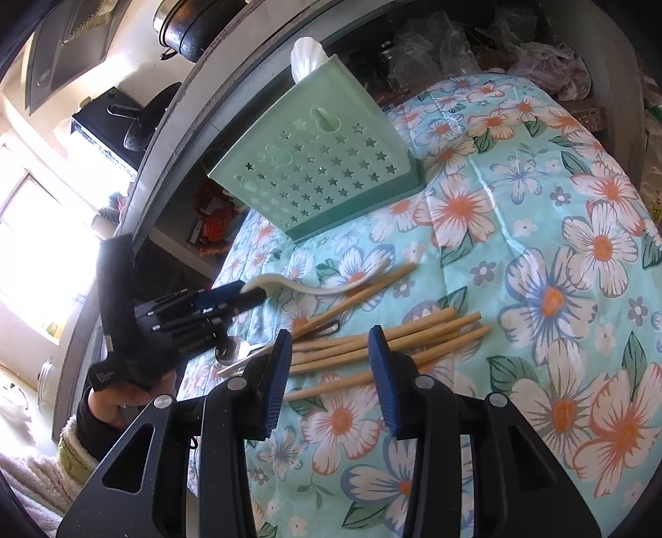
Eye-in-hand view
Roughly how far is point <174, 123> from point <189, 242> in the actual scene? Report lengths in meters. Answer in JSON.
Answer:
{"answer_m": 0.593}
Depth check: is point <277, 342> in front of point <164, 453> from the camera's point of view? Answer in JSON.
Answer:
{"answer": false}
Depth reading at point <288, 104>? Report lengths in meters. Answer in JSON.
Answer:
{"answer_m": 0.167}
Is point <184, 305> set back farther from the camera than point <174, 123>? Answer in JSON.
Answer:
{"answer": false}
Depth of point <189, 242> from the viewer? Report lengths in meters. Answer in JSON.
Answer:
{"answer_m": 0.872}
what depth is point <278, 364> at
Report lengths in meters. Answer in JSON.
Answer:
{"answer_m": 0.093}
